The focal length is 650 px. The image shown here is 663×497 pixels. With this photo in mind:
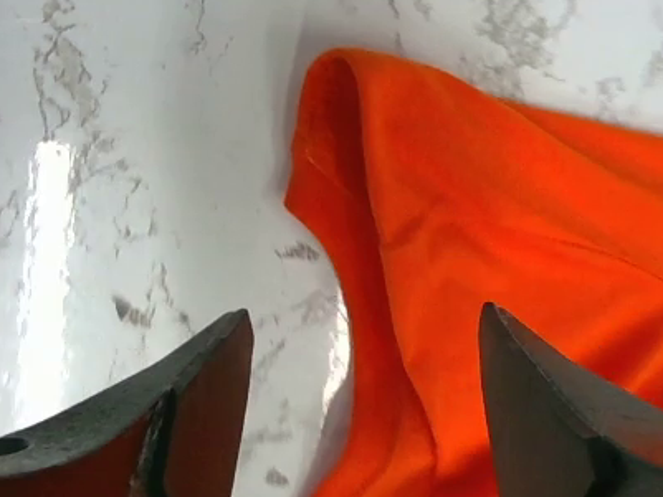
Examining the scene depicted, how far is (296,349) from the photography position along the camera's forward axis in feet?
0.817

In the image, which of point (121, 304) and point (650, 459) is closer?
point (650, 459)

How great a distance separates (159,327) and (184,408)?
0.143m

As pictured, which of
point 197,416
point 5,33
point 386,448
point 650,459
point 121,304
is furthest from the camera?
point 386,448

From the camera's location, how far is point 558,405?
90mm

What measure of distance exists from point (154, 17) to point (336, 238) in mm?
97

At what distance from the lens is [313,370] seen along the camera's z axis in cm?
25.2

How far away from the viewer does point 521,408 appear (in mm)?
109

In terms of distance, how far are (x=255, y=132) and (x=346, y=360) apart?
0.094 metres

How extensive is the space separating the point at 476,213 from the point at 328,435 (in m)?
0.106

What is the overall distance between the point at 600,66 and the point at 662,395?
0.149 meters

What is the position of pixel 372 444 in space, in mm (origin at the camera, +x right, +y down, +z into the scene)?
(16, 77, 253)

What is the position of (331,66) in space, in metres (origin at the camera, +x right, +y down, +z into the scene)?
(0.000, -0.062, 0.219)

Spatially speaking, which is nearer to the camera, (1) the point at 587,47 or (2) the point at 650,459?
(2) the point at 650,459

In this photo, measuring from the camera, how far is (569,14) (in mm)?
248

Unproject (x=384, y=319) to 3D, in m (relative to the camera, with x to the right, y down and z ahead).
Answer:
(0.020, 0.027, 0.246)

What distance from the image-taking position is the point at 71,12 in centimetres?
20.9

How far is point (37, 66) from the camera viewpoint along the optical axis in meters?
0.210

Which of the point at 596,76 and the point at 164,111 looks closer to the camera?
the point at 164,111

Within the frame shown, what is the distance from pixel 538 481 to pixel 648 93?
0.720 ft

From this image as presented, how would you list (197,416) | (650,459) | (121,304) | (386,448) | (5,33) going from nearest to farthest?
(650,459) < (197,416) < (5,33) < (121,304) < (386,448)

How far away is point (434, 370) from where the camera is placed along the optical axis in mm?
246

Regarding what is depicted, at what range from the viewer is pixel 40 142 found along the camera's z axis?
0.703 ft
